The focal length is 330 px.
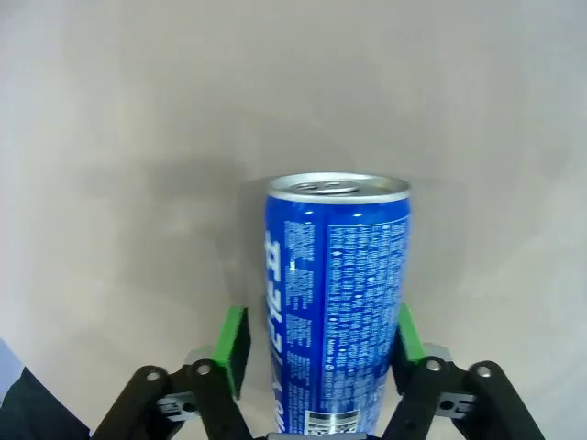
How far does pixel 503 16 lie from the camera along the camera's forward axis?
0.364ft

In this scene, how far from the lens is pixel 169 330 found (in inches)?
6.61

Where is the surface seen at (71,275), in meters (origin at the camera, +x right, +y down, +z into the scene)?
(-0.129, 0.029, 0.163)

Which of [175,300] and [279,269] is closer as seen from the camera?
[279,269]

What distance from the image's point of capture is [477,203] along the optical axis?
139mm

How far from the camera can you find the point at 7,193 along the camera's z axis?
0.151m

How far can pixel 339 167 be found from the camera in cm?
13.8

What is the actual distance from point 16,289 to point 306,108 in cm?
22.2

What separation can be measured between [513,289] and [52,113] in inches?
10.37

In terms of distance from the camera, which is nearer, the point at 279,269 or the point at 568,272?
the point at 279,269

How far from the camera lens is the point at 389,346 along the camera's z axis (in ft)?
0.380

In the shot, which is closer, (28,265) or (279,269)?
(279,269)

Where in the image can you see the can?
(338, 303)

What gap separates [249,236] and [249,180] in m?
0.025

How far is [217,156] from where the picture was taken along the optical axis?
139mm

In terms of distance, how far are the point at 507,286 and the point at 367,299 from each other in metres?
0.103

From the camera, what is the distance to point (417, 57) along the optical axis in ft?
0.400

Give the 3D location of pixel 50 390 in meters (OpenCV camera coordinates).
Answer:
(-0.201, 0.137, 0.199)
